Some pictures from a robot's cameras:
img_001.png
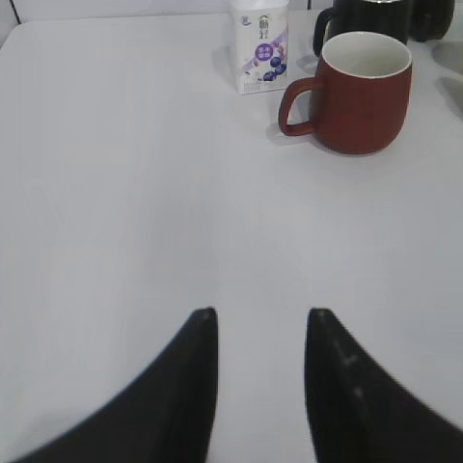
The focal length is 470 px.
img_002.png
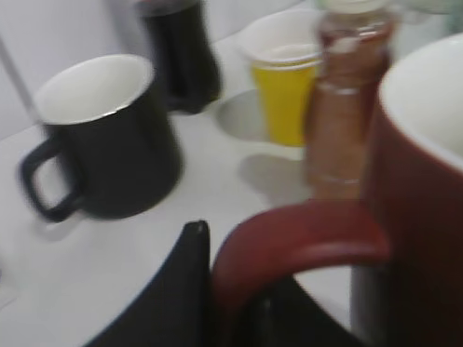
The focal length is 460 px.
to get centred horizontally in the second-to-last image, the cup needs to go left.
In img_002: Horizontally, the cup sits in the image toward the left.
